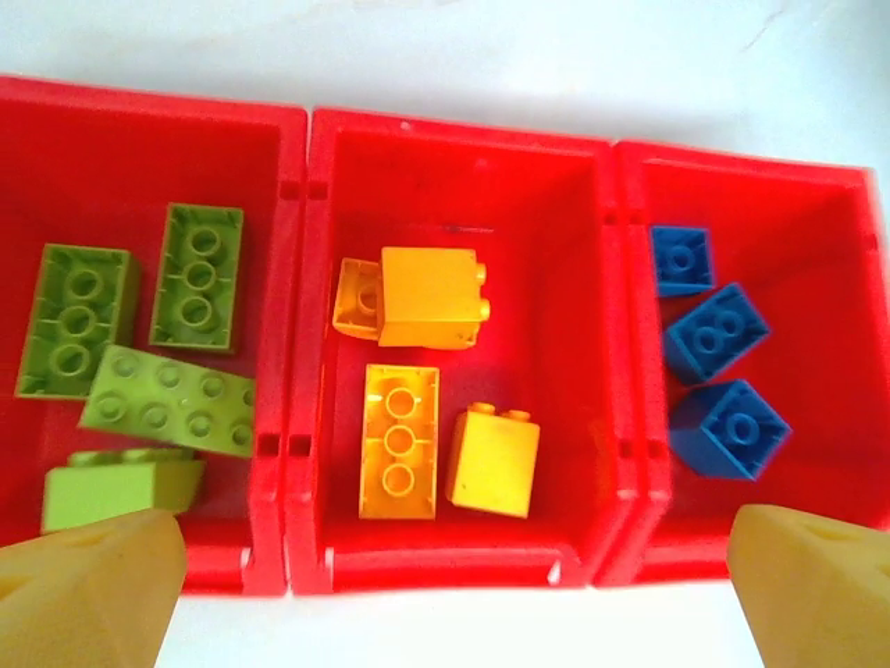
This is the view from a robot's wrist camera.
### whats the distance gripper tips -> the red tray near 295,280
11.8 cm.

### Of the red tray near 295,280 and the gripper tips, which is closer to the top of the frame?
The red tray near 295,280.

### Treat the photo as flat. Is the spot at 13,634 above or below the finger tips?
Below.

